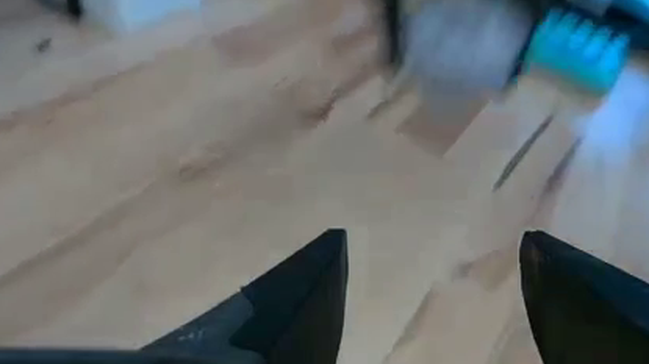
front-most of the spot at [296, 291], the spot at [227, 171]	The spot at [296, 291]
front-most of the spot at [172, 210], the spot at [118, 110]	The spot at [172, 210]
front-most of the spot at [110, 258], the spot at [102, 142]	The spot at [110, 258]
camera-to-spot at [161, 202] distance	30cm
